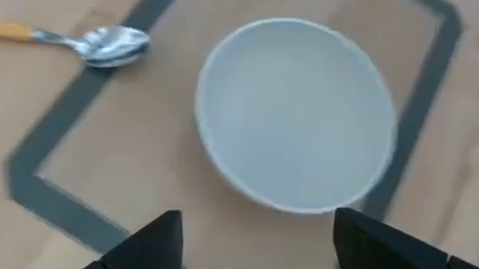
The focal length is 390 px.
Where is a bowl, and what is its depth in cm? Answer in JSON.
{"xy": [298, 114], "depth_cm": 34.2}
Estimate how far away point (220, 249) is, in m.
0.312
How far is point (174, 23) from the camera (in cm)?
35.9
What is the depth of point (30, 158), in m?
0.301
